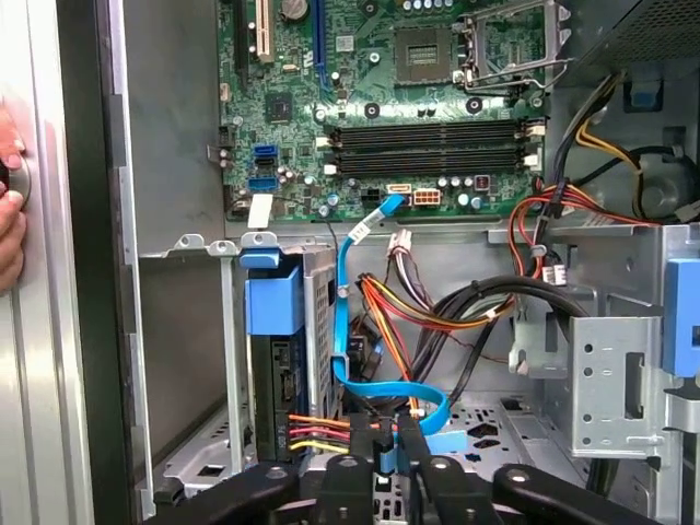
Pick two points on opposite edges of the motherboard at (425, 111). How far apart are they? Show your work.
Actual size ~ 24.5 cm
Endpoints: (220, 111), (545, 111)
Size in pixels = 545 - 220 = 325 px
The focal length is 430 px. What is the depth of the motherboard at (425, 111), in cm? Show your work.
Distance from the camera = focal length * actual size / size in pixels = 430 * 24.5 / 325 = 32.4 cm
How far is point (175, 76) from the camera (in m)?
0.283
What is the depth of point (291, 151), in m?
0.335
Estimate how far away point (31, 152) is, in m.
0.384
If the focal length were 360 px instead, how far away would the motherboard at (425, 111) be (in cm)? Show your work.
Distance from the camera = focal length * actual size / size in pixels = 360 * 24.5 / 325 = 27.1 cm
